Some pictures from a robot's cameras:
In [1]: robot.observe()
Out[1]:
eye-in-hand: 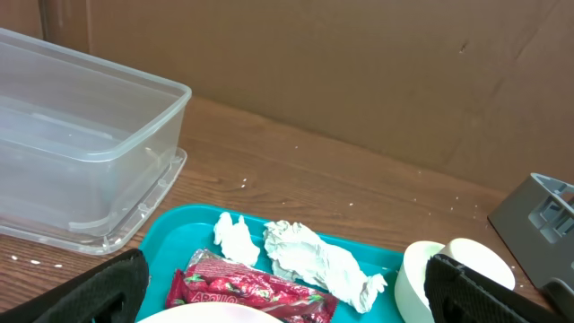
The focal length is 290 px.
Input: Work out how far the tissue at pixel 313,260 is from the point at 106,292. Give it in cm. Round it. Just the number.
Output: 24
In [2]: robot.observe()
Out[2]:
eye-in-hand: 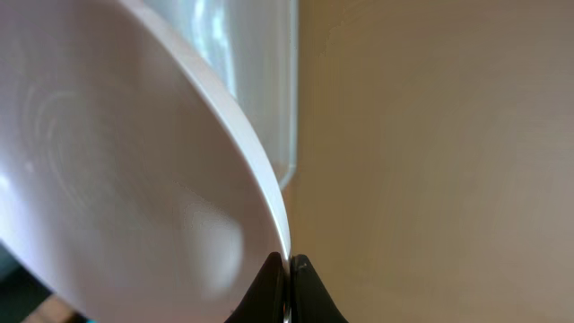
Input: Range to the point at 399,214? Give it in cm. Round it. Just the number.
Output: 69
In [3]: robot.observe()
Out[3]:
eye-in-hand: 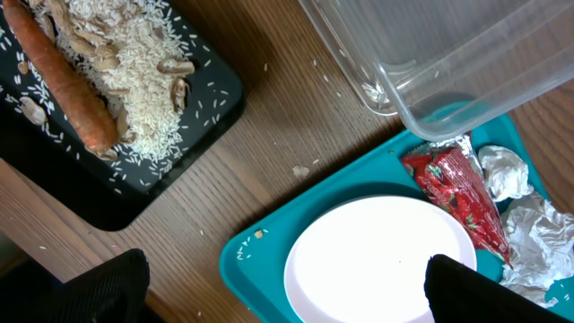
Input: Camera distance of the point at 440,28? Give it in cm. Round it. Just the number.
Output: 23
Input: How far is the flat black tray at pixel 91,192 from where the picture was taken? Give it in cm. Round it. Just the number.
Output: 27
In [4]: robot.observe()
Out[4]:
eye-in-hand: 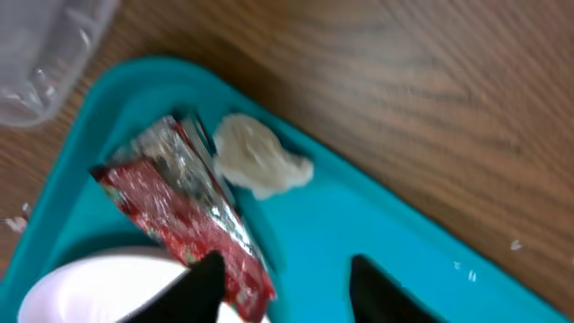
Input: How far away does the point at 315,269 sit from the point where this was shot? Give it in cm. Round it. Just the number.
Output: 21
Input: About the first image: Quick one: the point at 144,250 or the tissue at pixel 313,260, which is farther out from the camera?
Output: tissue at pixel 313,260
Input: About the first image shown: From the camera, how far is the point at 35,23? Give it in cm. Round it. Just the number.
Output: 53
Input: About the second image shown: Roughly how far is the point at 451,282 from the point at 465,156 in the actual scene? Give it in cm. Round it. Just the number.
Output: 35
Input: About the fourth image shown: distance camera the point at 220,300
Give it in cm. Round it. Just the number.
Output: 9
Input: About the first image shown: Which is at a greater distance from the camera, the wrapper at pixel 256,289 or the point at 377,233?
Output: point at 377,233
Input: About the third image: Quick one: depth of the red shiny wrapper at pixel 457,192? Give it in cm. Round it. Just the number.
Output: 24
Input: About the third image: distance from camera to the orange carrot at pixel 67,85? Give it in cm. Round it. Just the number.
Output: 22
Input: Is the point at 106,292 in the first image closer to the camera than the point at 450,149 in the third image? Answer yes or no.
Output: yes
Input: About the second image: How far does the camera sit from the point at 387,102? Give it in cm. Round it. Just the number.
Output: 58
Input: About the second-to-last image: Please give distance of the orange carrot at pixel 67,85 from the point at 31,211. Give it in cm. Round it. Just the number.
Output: 16
